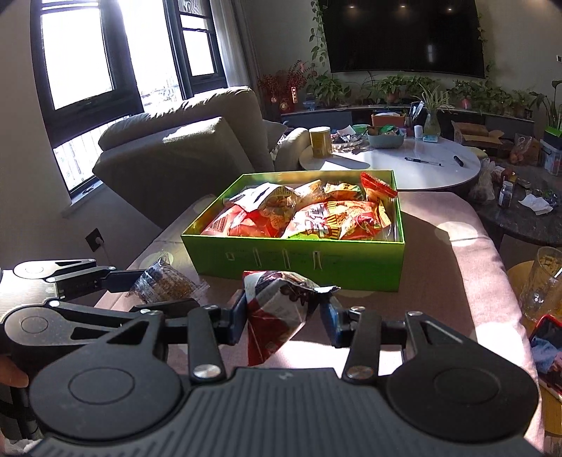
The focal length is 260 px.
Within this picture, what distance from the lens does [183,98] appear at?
5.663 ft

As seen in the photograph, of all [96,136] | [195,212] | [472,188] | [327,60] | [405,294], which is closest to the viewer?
[405,294]

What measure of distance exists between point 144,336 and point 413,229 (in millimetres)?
387

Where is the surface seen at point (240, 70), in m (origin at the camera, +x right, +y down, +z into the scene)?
(-0.394, -1.491, 2.044)

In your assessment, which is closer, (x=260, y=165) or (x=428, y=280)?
(x=428, y=280)

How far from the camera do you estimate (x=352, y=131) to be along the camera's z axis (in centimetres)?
117.2

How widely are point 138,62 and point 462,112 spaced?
8.793 ft

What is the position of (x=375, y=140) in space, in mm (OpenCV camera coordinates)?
(387, -389, 1002)

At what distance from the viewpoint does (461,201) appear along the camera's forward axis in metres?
0.391

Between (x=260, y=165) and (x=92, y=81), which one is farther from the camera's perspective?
(x=92, y=81)

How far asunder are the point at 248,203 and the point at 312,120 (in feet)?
7.219

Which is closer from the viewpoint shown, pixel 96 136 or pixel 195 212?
pixel 195 212

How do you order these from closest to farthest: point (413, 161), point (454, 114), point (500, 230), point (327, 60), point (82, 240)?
point (500, 230)
point (413, 161)
point (82, 240)
point (454, 114)
point (327, 60)

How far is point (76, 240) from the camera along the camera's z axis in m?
0.906

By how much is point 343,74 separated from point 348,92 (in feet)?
0.677

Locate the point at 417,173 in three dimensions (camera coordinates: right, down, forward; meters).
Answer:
(0.439, -0.198, 0.764)

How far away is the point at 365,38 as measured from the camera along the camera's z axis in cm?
185.6

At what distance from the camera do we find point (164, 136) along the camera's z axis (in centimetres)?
60.9

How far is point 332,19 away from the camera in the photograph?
1818mm

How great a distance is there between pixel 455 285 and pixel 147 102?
189.4 cm

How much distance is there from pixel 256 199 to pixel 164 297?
0.217m

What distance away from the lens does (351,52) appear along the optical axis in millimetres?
1985

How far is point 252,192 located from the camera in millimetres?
391
